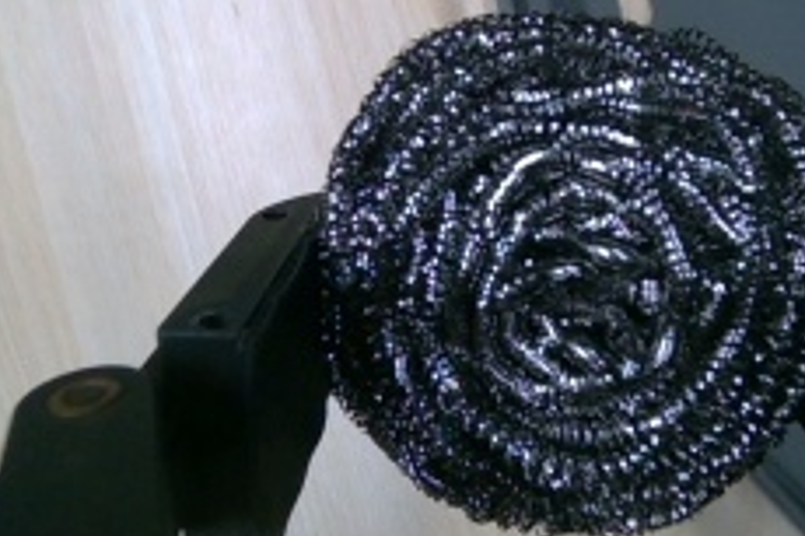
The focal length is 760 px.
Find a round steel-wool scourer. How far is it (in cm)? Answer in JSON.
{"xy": [579, 225], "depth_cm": 6.4}
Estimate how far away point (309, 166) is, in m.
0.188
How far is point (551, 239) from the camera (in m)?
0.064
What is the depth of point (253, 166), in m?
0.190
